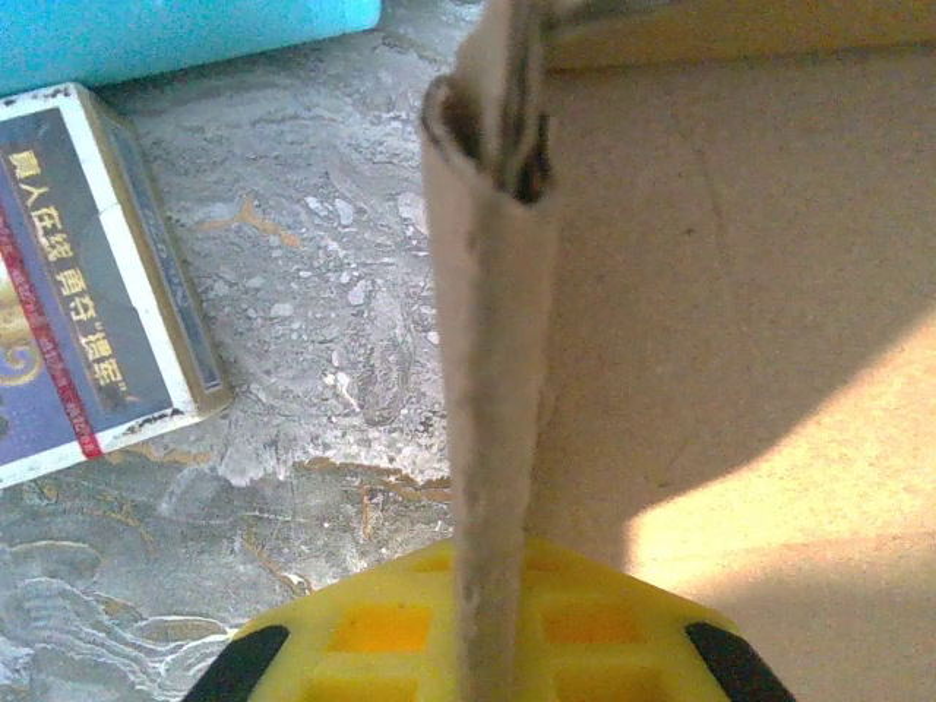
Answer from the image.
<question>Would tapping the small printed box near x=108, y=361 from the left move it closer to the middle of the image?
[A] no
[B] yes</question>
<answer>[B] yes</answer>
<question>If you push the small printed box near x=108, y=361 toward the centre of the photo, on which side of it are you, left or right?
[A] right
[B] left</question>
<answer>[B] left</answer>
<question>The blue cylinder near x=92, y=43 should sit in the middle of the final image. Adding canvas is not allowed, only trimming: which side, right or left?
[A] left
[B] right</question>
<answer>[B] right</answer>
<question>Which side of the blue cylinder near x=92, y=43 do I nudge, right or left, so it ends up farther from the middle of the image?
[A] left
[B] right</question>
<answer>[B] right</answer>
